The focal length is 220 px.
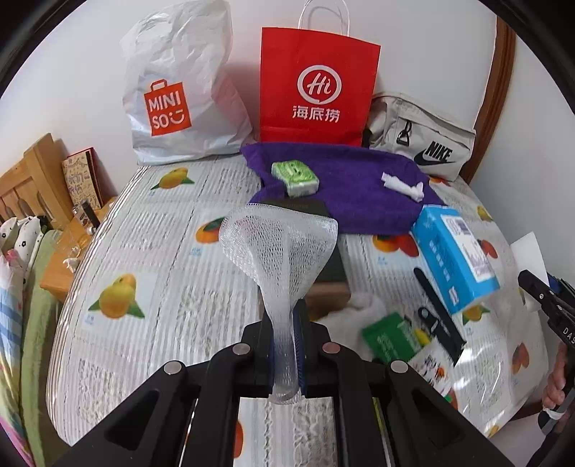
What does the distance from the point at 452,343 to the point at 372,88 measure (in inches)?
18.15

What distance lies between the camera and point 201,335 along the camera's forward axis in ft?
0.653

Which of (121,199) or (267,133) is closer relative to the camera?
(121,199)

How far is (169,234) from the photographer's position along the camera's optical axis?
27.8cm

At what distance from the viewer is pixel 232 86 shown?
0.325m

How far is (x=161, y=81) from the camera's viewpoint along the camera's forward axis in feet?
0.775

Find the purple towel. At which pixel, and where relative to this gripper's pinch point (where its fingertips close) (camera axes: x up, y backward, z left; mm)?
[345,186], offset (144, -236, -108)

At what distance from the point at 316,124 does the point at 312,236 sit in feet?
1.199

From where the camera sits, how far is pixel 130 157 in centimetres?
50.9

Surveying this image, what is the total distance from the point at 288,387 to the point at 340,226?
0.226 meters

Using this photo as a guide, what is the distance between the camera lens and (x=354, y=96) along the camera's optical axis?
1.135 feet

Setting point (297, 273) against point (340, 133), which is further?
point (340, 133)

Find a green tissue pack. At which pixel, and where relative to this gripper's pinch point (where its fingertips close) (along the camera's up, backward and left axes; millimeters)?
[295,178], offset (144, -198, -18)

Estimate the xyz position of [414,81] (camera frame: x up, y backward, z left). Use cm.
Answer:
(45.8, -38.8, -35.5)

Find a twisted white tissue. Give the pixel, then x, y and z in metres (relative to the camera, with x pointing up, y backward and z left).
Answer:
(402, 186), at (0.115, -0.354, -0.219)

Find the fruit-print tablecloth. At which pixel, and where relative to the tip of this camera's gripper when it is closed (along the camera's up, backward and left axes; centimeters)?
[154, 230], offset (6.3, -14.9, 18.6)

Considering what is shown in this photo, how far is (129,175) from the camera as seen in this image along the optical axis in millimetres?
557

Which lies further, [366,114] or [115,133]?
[115,133]

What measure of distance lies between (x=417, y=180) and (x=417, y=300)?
0.263 meters

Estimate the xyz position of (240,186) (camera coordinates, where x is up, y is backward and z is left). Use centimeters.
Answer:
(10.3, -34.8, 7.0)

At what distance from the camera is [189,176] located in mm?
361

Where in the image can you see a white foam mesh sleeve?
(278, 248)
